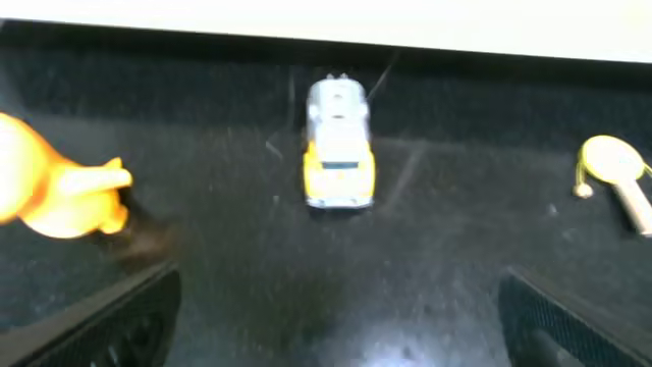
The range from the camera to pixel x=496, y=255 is 293 mm.
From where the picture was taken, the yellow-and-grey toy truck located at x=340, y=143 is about 259 mm away.
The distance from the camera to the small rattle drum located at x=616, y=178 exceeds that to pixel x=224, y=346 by 62 mm.
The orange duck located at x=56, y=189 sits 222 mm from the camera.
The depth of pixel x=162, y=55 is 395 mm.
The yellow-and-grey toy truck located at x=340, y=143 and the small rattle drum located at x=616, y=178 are 279 mm apart.
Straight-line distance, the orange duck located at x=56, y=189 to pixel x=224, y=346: 164 mm.
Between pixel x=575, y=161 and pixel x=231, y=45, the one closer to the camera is pixel x=575, y=161.
